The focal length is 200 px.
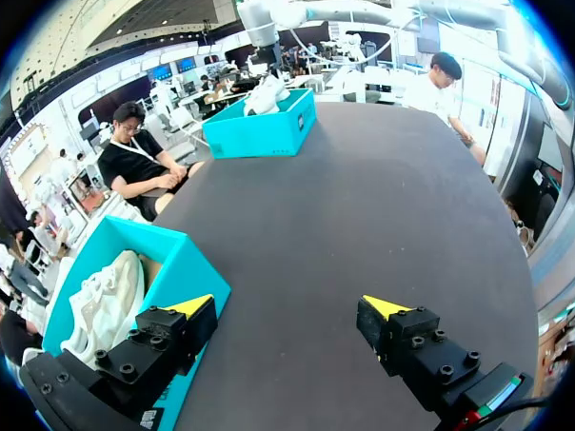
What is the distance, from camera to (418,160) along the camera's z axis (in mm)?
483

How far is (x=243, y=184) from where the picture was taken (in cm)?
51.6

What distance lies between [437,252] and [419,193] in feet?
0.535

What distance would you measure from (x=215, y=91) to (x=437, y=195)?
2.636 m

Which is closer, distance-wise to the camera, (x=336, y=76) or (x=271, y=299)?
(x=271, y=299)

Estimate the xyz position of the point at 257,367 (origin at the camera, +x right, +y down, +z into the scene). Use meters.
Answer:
(-0.041, 0.206, 0.214)

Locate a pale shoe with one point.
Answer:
(105, 298)

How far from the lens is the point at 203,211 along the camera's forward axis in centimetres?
46.6

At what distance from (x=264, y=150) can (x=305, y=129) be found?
0.168 meters

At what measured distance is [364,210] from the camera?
0.383 meters

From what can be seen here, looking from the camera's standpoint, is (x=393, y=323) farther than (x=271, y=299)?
No

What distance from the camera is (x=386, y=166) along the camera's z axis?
0.480 metres

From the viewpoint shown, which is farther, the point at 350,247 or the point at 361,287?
the point at 350,247

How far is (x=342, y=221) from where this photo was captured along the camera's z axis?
1.226ft

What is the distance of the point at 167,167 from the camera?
114.9 cm

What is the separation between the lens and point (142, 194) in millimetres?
982

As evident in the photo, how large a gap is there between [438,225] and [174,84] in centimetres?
681.9

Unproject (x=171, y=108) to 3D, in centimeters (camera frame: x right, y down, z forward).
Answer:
(-350.7, -327.6, 476.7)
